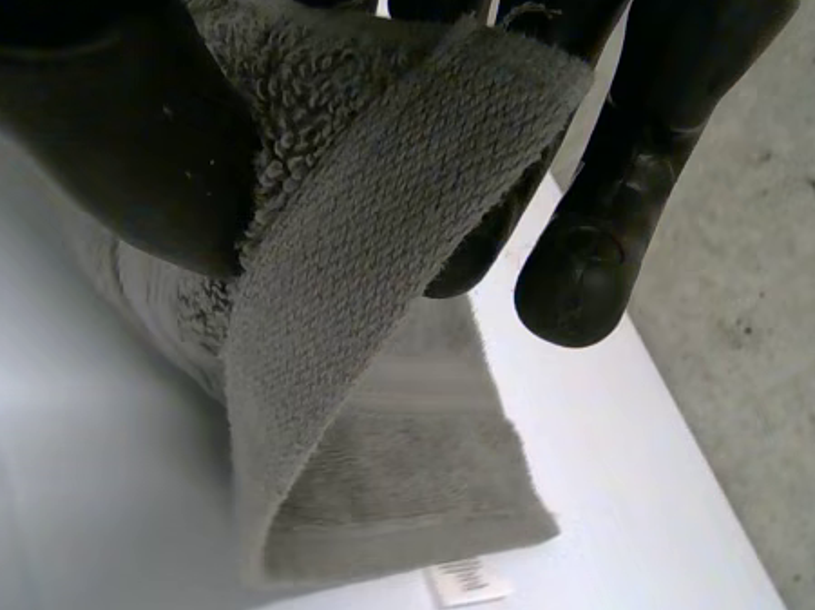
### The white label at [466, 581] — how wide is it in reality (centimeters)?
2.1 centimeters

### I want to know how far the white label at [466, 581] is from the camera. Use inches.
13.1 inches

